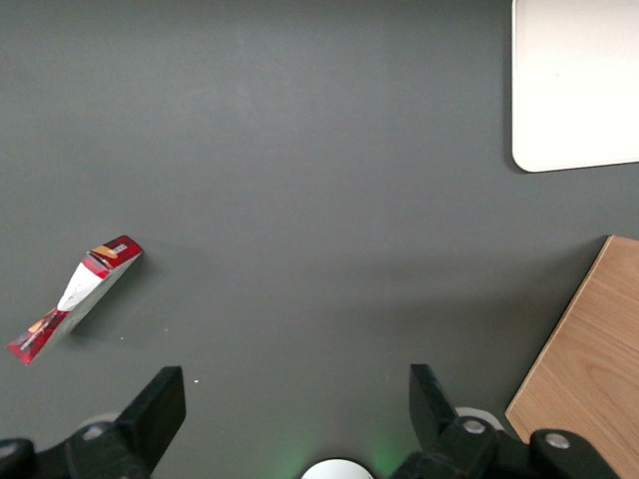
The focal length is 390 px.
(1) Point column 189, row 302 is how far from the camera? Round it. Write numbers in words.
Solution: Twenty-six inches
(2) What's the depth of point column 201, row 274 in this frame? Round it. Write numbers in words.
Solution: Twenty-five inches
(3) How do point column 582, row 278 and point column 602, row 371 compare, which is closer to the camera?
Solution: Point column 602, row 371
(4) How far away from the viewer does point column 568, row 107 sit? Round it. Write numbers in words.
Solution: Twenty-two inches
